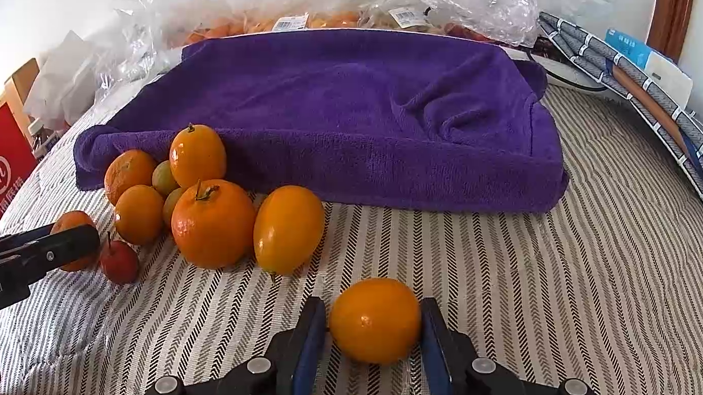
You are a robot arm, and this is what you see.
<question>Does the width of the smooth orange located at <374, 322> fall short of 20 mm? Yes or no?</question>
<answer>No.</answer>
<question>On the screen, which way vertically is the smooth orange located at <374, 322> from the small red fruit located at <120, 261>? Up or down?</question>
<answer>Down.</answer>
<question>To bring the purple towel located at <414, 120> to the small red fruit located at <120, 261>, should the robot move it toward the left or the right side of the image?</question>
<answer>Left.</answer>
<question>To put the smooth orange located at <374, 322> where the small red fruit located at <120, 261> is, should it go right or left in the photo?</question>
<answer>Left.</answer>
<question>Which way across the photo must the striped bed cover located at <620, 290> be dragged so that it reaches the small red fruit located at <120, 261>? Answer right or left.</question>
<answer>Left.</answer>
